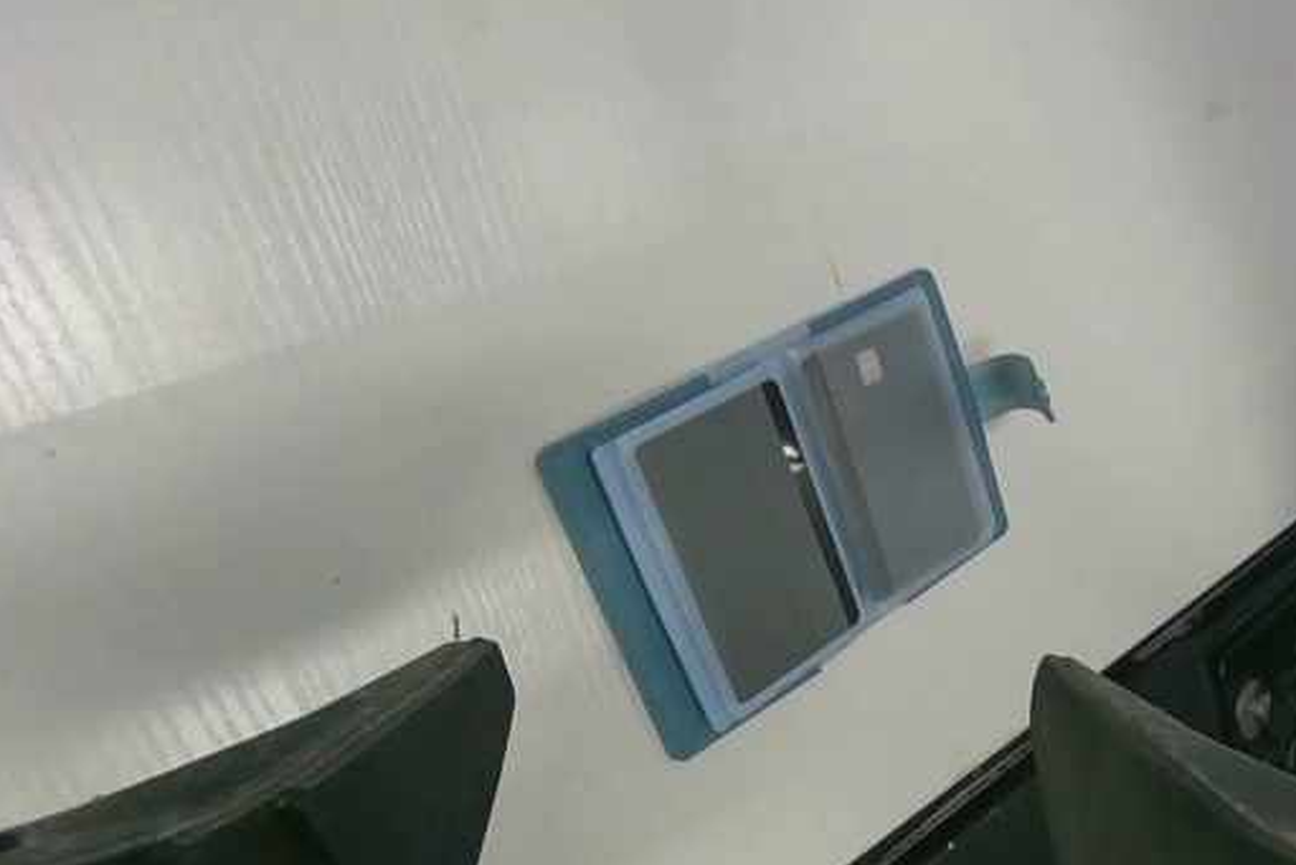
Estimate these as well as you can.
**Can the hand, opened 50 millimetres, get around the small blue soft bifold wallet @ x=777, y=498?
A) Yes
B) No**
B

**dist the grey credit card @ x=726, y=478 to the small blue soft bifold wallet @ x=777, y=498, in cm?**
1.9 centimetres.

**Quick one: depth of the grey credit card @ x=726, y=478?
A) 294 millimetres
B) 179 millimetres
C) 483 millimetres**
A

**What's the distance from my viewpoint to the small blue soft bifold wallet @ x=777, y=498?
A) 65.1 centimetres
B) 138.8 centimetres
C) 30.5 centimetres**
C

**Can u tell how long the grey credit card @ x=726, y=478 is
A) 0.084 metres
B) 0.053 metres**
A

